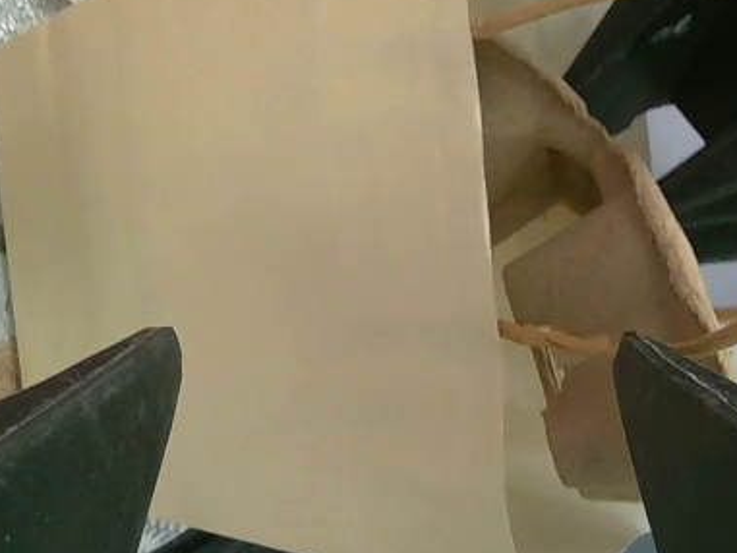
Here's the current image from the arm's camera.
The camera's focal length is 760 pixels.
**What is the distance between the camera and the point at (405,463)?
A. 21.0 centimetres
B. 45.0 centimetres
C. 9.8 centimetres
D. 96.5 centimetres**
A

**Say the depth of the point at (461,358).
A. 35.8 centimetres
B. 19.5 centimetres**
B

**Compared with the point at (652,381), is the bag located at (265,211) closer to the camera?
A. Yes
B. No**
B

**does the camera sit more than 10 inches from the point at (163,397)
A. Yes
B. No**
B

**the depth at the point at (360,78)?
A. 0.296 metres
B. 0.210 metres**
B

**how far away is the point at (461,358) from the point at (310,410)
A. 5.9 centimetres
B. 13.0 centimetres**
A

